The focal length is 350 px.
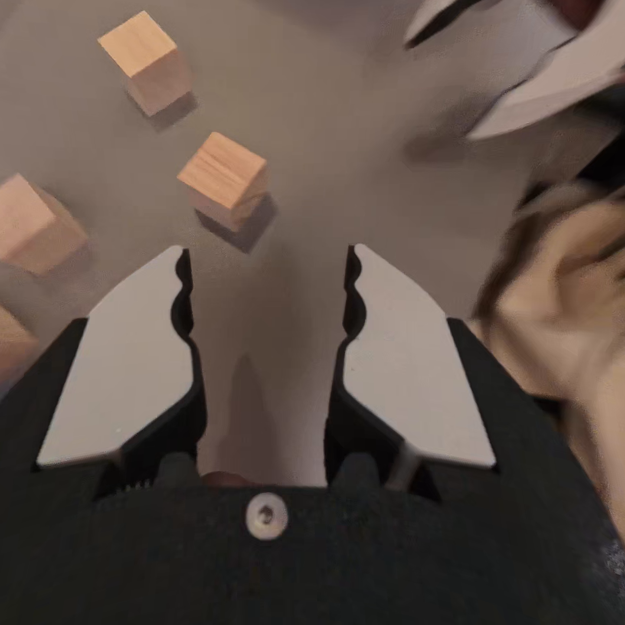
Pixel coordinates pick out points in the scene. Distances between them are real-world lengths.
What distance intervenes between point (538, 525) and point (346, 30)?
0.323 m

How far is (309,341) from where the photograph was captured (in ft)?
0.744

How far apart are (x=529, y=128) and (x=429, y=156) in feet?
0.259

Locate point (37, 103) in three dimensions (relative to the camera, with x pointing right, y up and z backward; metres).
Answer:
(-0.208, 0.157, -0.223)

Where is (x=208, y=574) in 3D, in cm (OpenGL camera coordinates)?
(-1.4, -3.2, -4.6)

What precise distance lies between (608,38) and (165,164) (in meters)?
0.242

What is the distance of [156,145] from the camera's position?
230 mm

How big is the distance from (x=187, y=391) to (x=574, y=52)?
207 mm

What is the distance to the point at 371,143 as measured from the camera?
0.249m

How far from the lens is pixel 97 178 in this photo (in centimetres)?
22.2

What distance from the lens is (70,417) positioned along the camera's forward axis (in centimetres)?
6.4

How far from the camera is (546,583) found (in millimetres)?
54

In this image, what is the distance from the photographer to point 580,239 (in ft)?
1.116

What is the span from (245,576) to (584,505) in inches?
2.07

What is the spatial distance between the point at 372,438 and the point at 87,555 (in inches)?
1.90

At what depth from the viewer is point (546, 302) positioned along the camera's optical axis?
314 mm

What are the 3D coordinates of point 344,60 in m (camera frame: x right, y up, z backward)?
(0.023, 0.196, -0.254)

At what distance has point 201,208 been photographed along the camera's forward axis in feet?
0.721
